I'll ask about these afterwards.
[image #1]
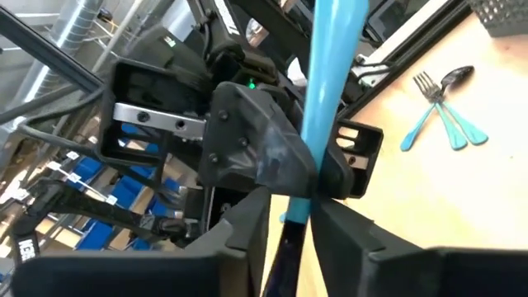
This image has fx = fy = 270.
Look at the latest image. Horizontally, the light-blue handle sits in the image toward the right.
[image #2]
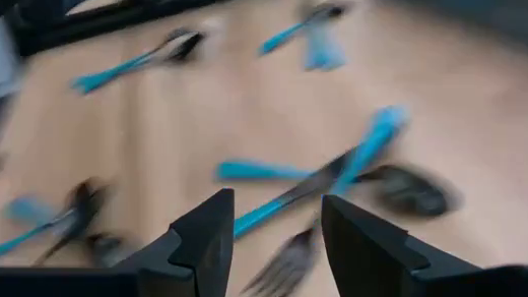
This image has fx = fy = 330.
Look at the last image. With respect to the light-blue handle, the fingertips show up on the right side of the frame.
